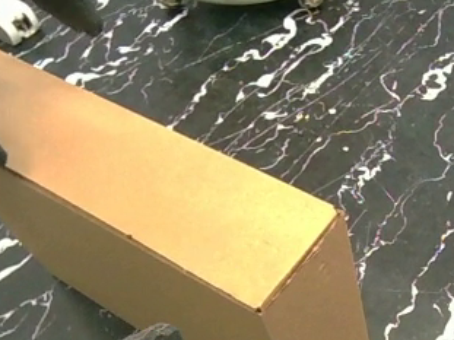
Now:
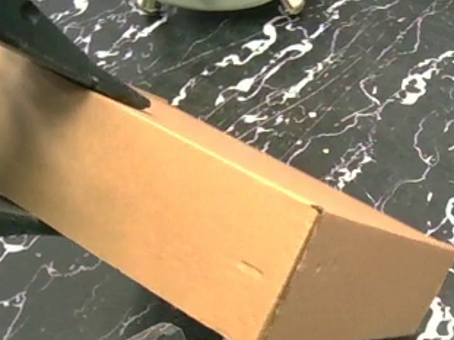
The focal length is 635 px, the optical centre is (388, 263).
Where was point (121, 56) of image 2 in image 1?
[143, 51]
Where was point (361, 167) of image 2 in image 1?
[380, 165]
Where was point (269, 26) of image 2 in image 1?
[289, 20]
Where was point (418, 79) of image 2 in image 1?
[438, 74]
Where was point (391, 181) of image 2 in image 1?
[411, 180]
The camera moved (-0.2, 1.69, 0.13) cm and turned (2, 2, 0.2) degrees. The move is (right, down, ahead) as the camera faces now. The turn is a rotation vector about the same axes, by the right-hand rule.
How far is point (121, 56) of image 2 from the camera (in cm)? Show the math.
Match in image 1: (143, 51)
Lens distortion: small
Without the rotation = (143, 51) rotated by (-2, -2, -0.2) degrees = (119, 73)
Parallax in y = 73 - 56 = 17 px
Pixels from centre = 73 - 263 = -190 px
Depth = (focal length · move down - pixels from centre · move ahead) / parallax = (635 · 1.69 - (-190) · 0.13) / 17 = (1073.15 - (-24.7)) / 17 = 1097.85 / 17 = 64.6 cm
